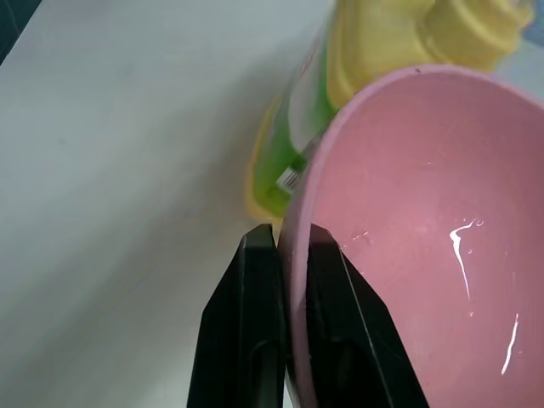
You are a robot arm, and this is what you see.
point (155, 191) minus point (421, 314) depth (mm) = 97
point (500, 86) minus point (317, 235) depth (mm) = 30
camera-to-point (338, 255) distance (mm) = 73
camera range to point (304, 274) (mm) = 68
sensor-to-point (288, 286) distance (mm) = 67
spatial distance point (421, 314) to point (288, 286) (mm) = 102
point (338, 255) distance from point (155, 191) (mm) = 192
